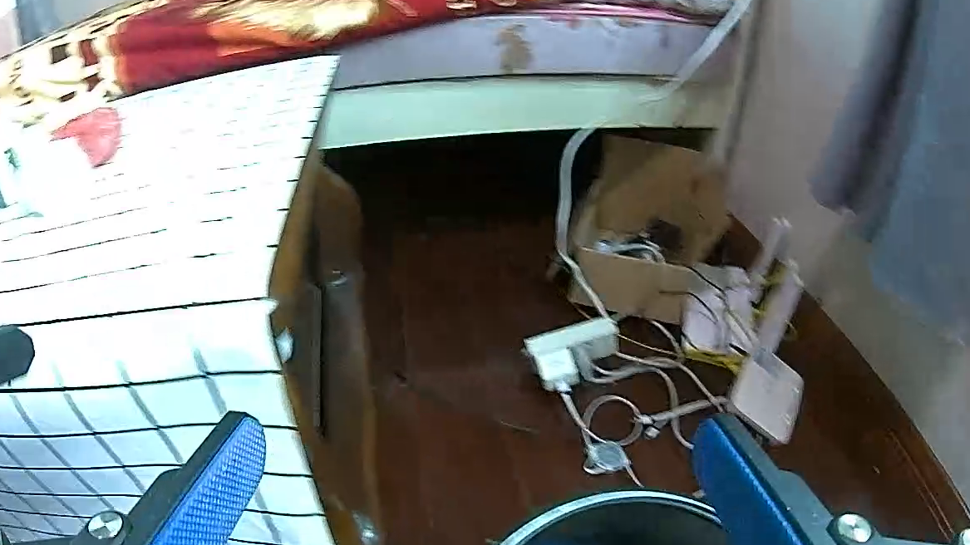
Which direction, right or left, gets the pink router over to the power strip? Format: JSON
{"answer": "left"}
The power strip doesn't move. Which direction in the frame, up or down, does the cardboard box at (x=648, y=228) have to travel to reach it? Format: JSON
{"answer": "down"}
Against the pink router, is the cardboard box at (x=648, y=228) farther from or nearer to the camera? Reply farther or closer. Format: JSON
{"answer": "farther"}
Right or left? Which way must the cardboard box at (x=648, y=228) be moved for it to appear horizontally centred in the photo? Format: JSON
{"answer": "left"}
To get to the cardboard box at (x=648, y=228), does the pink router need to travel up or down in the frame? Format: JSON
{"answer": "up"}
Does the width of the power strip fall short of 2 inches? Format: JSON
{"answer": false}
